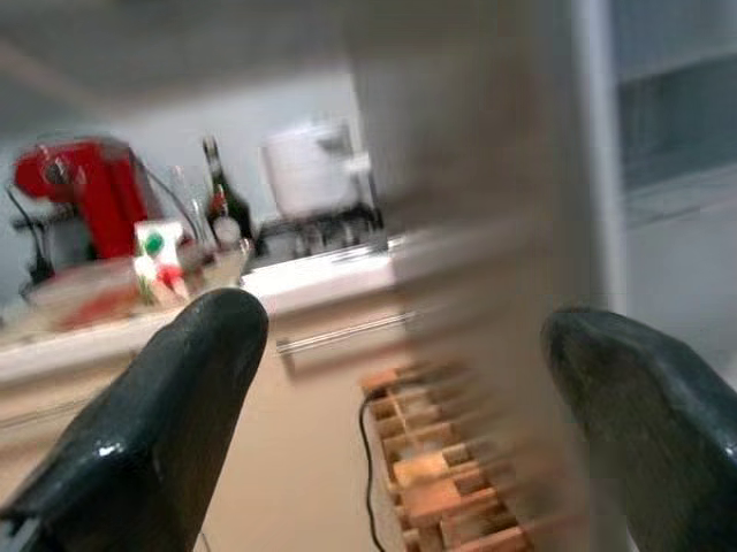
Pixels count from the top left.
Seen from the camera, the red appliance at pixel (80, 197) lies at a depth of 81.3 cm.
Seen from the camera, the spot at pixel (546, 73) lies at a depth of 19.2 cm.
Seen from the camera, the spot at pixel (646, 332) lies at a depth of 7.6 cm.
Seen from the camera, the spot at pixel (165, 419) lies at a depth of 6.1 cm.
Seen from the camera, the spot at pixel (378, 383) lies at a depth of 65.1 cm.
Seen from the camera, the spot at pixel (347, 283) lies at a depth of 64.0 cm.
